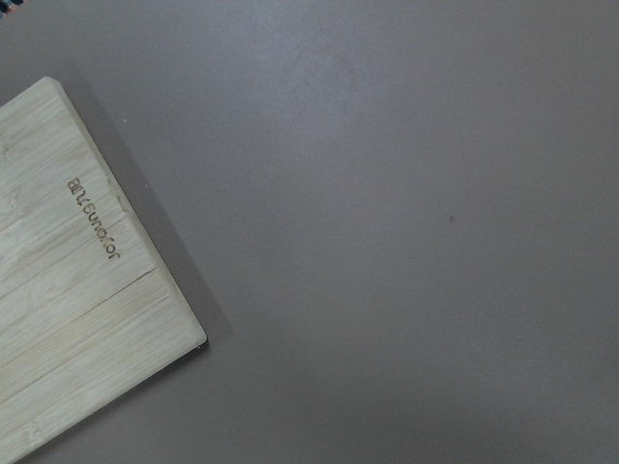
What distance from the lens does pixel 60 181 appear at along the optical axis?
13.53 inches

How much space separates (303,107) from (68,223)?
20.0cm

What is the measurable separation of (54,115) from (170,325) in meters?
0.188

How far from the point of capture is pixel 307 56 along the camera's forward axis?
347 mm

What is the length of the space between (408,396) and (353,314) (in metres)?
0.070

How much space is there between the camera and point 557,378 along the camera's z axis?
31.1 centimetres

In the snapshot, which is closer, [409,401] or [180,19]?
[409,401]

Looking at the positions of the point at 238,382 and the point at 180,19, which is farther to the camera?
the point at 180,19

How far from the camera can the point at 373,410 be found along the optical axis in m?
0.323

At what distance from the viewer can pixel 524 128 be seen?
0.325 meters

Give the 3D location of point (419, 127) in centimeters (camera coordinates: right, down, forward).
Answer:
(8.1, -7.7, 33.4)

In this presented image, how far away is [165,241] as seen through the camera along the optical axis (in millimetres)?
349

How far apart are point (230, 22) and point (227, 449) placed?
12.99 inches

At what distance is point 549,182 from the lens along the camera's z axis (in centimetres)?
32.0

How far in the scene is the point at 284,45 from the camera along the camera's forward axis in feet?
1.149

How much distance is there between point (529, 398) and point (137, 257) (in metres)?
0.298

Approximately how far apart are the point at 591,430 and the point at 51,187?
1.410ft

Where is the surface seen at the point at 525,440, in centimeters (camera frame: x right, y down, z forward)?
(14.9, 14.6, 31.0)

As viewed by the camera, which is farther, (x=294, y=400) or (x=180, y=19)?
(x=180, y=19)

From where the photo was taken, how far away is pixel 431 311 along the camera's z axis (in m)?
0.323

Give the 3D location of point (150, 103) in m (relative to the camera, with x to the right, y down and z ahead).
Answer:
(-0.129, -0.102, 0.359)
